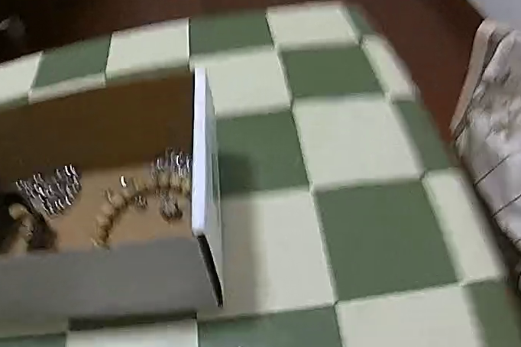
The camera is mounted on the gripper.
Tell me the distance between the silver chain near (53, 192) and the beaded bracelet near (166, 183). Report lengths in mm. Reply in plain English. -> distance from the silver chain near (53, 192) to the beaded bracelet near (166, 183) is roughly 80 mm
